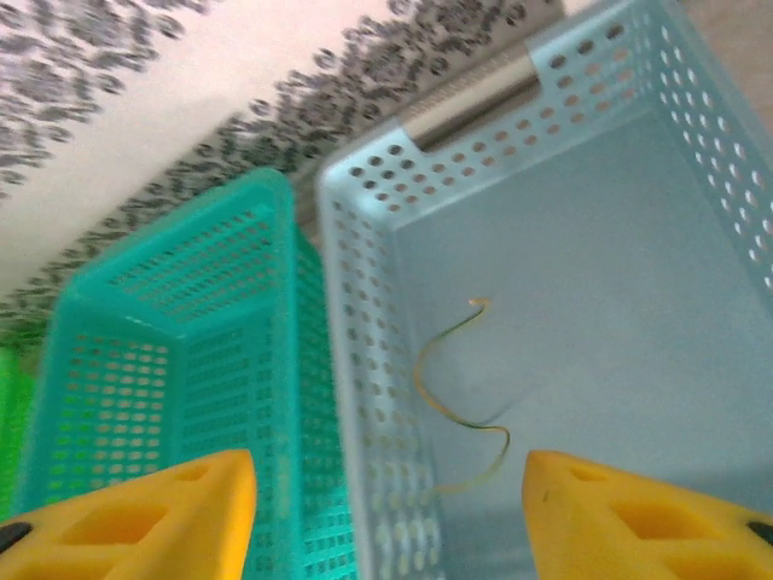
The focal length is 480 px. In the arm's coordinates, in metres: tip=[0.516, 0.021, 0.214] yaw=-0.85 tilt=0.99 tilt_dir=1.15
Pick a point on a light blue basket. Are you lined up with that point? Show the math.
Light blue basket: pixel (605, 210)
Where the gripper would land if lowered vertically: (588, 489)
Gap right in the image ≈ 0.037 m
Gap up in the image ≈ 0.154 m
Image right, in the arm's axes = (cos(yaw), sin(yaw)) = (cos(-0.85), sin(-0.85)) = (0.660, -0.751)
Image up, in the arm's axes = (-sin(yaw), cos(yaw)) = (0.751, 0.660)
Move = gap right * image right + gap up * image up = 0.037 * (0.660, -0.751) + 0.154 * (0.751, 0.660) = (0.140, 0.074) m
Goal = tip + move = (0.516, 0.021) + (0.140, 0.074) = (0.656, 0.095) m
Length of the move = sqrt(0.140^2 + 0.074^2) = 0.158 m
Lined up (within 0.02 m)? 0.158 >= 0.02, so no
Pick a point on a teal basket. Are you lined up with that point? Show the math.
Teal basket: pixel (189, 351)
Where the gripper would land if lowered vertically: (588, 489)
Gap right in the image ≈ -0.335 m
Gap up in the image ≈ 0.128 m
Image right, in the arm's axes = (cos(yaw), sin(yaw)) = (cos(-0.85), sin(-0.85)) = (0.660, -0.751)
Image up, in the arm's axes = (-sin(yaw), cos(yaw)) = (0.751, 0.660)
Move = gap right * image right + gap up * image up = -0.335 * (0.660, -0.751) + 0.128 * (0.751, 0.660) = (-0.125, 0.336) m
Goal = tip + move = (0.516, 0.021) + (-0.125, 0.336) = (0.391, 0.357) m
Length of the move = sqrt((-0.125)^2 + 0.336^2) = 0.358 m
Lined up (within 0.02 m)? 0.358 >= 0.02, so no
